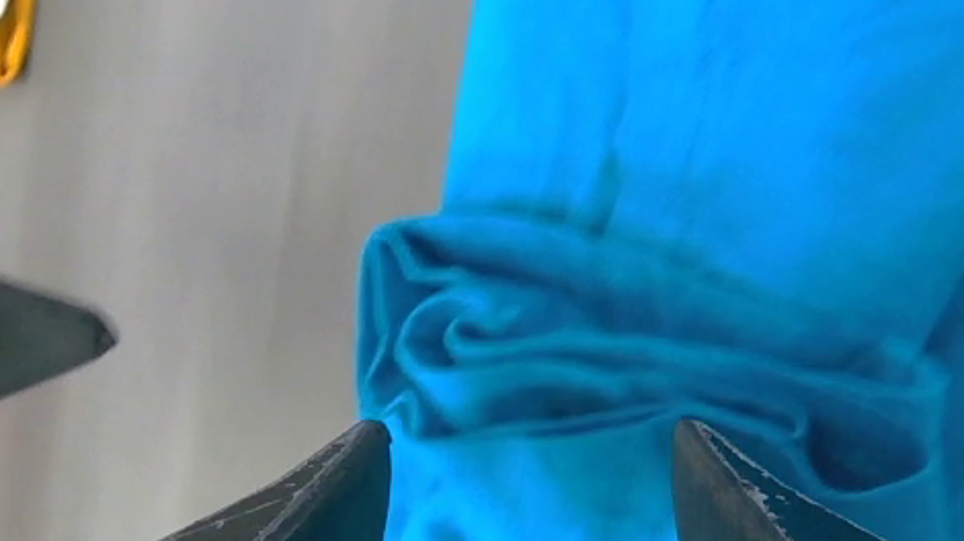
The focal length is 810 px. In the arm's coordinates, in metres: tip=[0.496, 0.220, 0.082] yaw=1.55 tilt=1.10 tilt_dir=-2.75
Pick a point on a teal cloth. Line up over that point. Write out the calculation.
Teal cloth: pixel (829, 136)
Going straight down, the gripper lands at: (579, 434)
Offset right in the picture ≈ 0.046 m
Offset up in the picture ≈ 0.058 m
Picture right, in the arm's axes = (cos(yaw), sin(yaw)) = (cos(1.55), sin(1.55)) = (0.021, 1.000)
Picture up, in the arm's axes = (-sin(yaw), cos(yaw)) = (-1.000, 0.021)
Move = offset right × picture right + offset up × picture up = 0.046 × (0.021, 1.000) + 0.058 × (-1.000, 0.021) = (-0.057, 0.047) m
Target = tip + move = (0.496, 0.220) + (-0.057, 0.047) = (0.439, 0.267) m
Length of the move = √((-0.057)² + 0.047²) = 0.074 m
Lined up before moving (within 0.02 m)? 0.074 ≥ 0.02, so no
